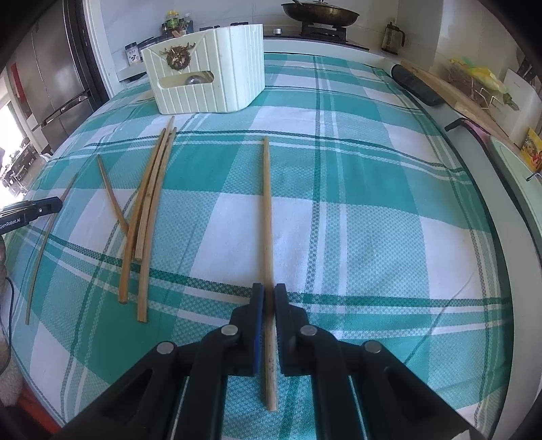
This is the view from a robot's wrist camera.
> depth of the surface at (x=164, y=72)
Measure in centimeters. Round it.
The camera is 20 cm from the surface at (x=164, y=72).
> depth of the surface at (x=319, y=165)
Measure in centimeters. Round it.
The camera is 19 cm from the surface at (x=319, y=165).
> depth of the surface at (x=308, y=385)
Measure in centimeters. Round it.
The camera is 10 cm from the surface at (x=308, y=385).
